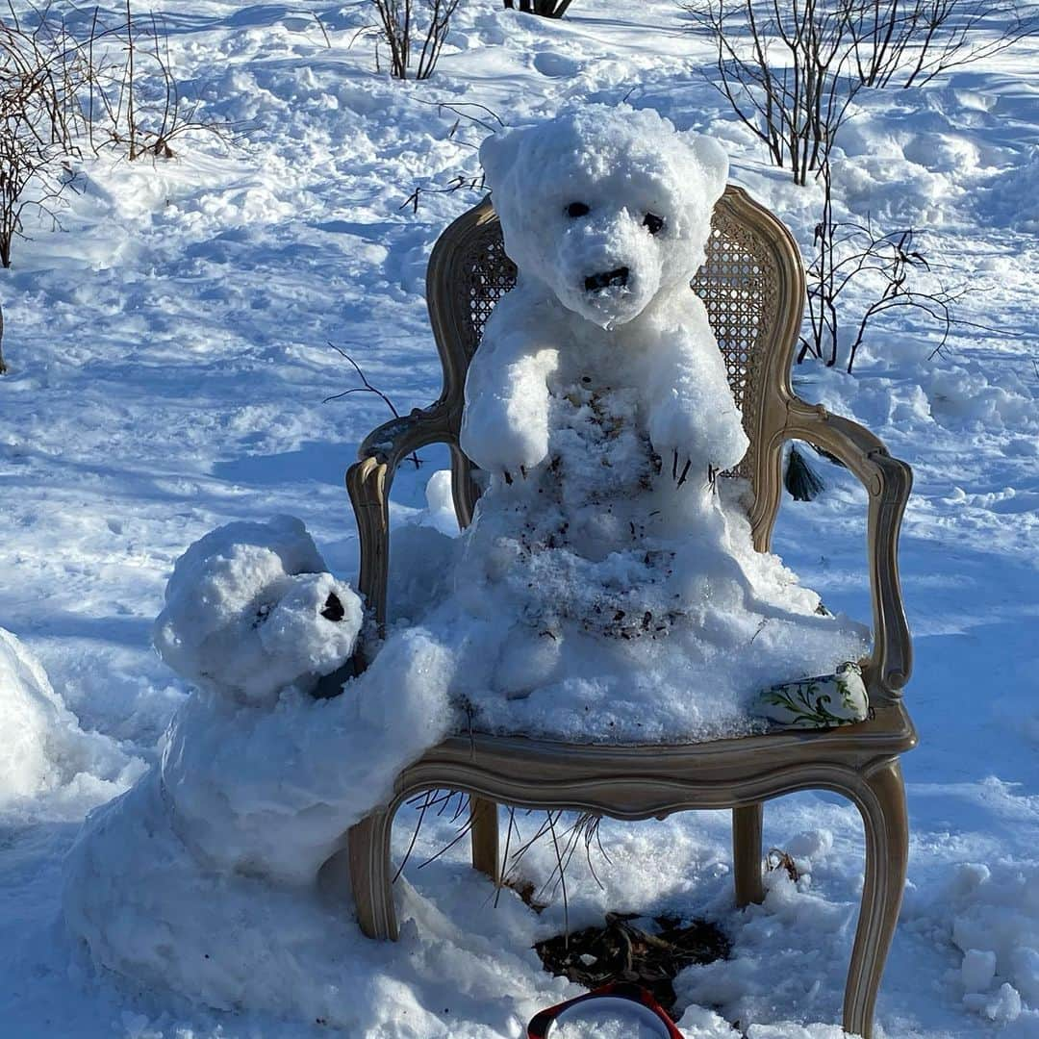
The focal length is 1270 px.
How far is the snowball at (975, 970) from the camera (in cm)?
181.8
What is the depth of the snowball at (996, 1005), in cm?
177.5
